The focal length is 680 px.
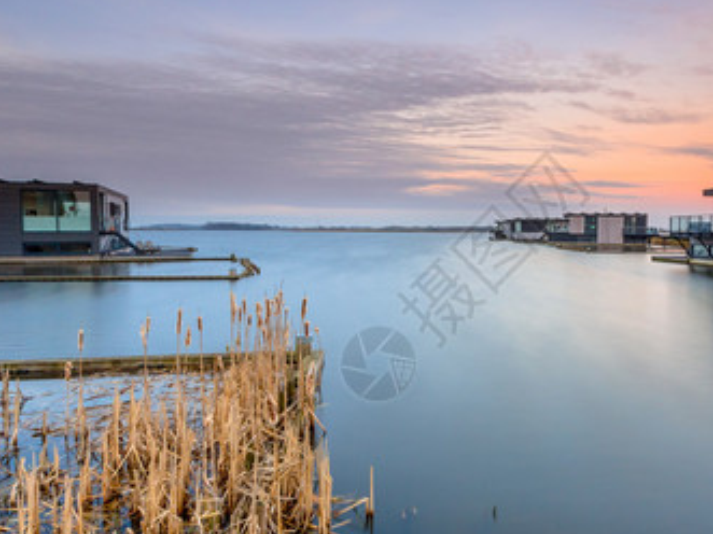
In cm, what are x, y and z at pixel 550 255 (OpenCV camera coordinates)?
(1571, -96, 5338)

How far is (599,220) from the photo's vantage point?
69.8m

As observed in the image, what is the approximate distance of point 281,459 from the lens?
632cm

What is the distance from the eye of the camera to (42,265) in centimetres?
3271

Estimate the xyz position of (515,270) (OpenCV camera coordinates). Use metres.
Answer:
(9.48, 0.19, 39.39)

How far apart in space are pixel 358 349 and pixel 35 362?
20.0 feet

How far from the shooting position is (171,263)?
1422 inches

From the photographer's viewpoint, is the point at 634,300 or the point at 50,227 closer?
the point at 634,300

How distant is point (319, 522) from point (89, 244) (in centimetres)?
3354

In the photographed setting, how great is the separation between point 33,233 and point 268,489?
33.3 m

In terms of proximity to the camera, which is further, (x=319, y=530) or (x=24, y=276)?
(x=24, y=276)

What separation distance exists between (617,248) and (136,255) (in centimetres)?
4050

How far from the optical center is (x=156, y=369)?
10372mm

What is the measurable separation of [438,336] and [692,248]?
27.0 metres

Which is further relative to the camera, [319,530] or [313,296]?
[313,296]

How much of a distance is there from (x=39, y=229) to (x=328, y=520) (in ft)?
111

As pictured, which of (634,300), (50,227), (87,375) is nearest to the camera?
(87,375)

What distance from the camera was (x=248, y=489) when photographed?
562 cm

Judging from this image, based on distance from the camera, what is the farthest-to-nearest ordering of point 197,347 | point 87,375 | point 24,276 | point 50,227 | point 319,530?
point 50,227
point 24,276
point 197,347
point 87,375
point 319,530

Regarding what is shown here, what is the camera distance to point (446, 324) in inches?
716

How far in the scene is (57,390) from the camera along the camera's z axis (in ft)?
31.2

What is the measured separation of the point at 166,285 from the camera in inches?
987

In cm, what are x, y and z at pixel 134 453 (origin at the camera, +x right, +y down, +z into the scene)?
(-180, 155, 599)
